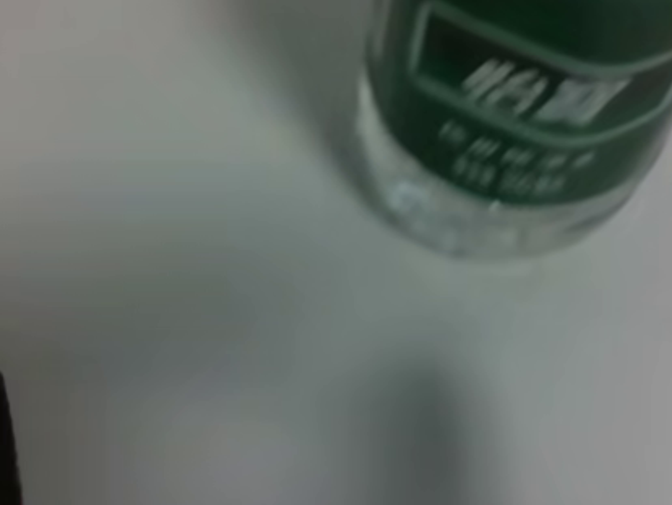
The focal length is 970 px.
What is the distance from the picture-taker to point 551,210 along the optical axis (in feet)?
0.567

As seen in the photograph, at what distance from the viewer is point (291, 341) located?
0.601 ft

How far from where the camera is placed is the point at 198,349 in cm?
18.1

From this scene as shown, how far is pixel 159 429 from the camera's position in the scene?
173 millimetres

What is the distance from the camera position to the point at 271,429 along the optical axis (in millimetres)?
174

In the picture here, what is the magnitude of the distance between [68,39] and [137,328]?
0.075 metres

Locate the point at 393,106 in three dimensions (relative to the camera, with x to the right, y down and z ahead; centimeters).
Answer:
(1.0, -2.5, 16.9)

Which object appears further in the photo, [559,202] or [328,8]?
[328,8]

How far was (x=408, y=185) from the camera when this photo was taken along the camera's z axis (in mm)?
182

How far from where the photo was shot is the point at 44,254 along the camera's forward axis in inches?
7.47

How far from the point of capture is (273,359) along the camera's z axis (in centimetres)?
18.1

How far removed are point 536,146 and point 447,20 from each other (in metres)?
0.027

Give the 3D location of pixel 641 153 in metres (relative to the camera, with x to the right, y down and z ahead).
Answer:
(0.052, -0.017, 0.168)

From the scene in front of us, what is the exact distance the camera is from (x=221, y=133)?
20.8 centimetres

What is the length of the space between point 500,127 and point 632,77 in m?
0.022

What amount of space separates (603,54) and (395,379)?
7.3cm

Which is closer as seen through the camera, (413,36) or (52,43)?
(413,36)

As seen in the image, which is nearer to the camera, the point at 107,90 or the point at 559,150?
the point at 559,150

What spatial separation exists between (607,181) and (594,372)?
38 mm

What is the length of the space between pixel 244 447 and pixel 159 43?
0.097 metres

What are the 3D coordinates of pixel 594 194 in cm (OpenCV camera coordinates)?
(4.5, -1.0, 17.2)
